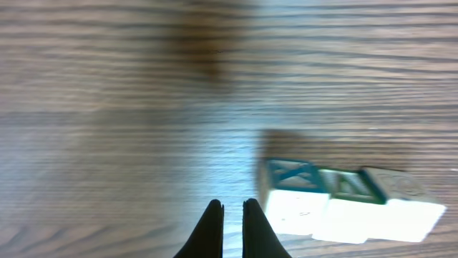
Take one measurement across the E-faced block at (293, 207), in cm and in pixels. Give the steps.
Physical span ≈ 4.1 cm
Edges: (293, 233), (295, 160)
Span in pixels = √((295 - 293)² + (233 - 160)²) = 73 px
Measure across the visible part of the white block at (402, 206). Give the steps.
Physical span ≈ 4.0 cm
Edges: (399, 240), (405, 173)
Span in pixels = √((405 - 399)² + (240 - 173)²) = 67 px
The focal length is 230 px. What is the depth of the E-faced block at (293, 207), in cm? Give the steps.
Distance from the camera = focal length · physical span / span in pixels = 230 · 4.1 / 73 = 12.9 cm
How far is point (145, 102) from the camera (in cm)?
12.7
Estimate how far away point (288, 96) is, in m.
0.125
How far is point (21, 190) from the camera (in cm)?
15.6
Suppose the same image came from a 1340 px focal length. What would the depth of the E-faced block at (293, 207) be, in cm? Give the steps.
Distance from the camera = focal length · physical span / span in pixels = 1340 · 4.1 / 73 = 75.3 cm
